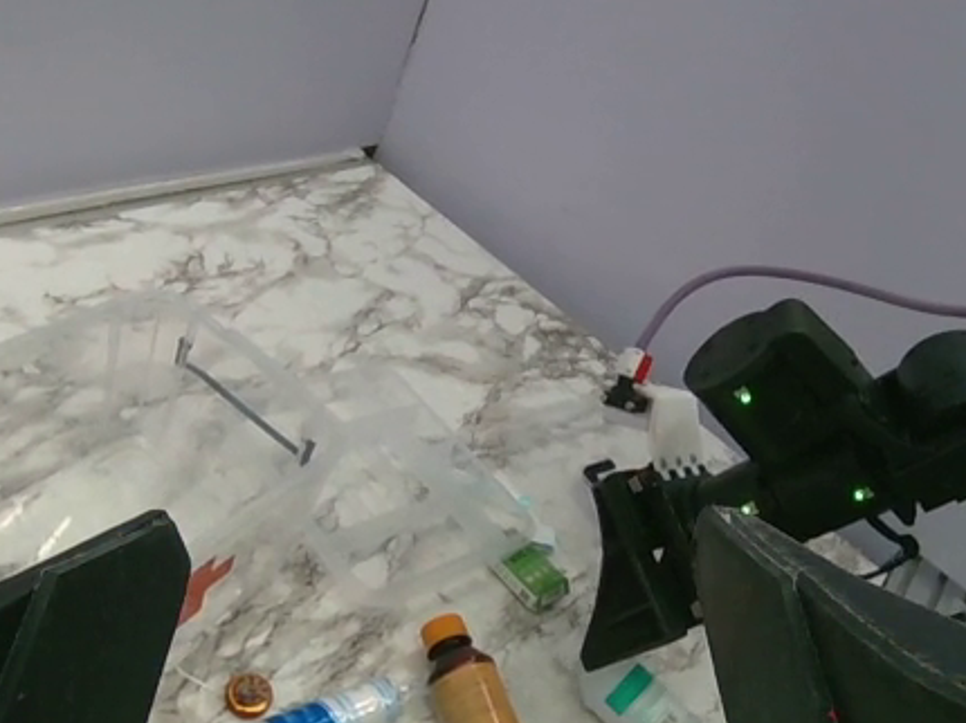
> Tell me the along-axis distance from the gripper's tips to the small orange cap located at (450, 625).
17 cm.
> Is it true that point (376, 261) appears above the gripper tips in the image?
Yes.
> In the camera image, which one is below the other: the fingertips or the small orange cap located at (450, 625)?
The small orange cap located at (450, 625).
